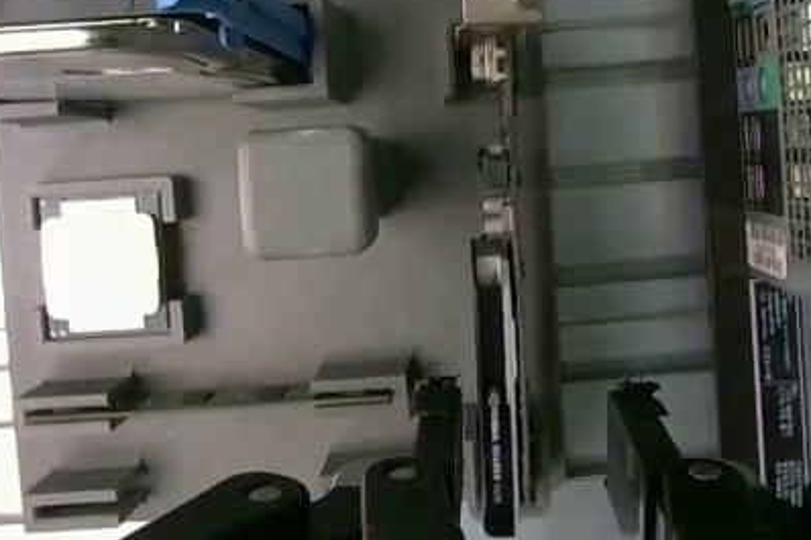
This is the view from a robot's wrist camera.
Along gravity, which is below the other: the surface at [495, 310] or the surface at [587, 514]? the surface at [587, 514]
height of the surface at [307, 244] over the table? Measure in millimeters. approx. 146 mm
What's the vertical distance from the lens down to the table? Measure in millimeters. approx. 321 mm
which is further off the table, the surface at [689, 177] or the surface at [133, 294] the surface at [133, 294]
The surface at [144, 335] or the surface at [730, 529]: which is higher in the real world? the surface at [730, 529]
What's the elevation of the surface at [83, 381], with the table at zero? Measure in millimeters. approx. 19 mm
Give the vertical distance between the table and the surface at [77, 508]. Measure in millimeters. approx. 34 mm
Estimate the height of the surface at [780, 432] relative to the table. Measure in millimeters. approx. 18 mm
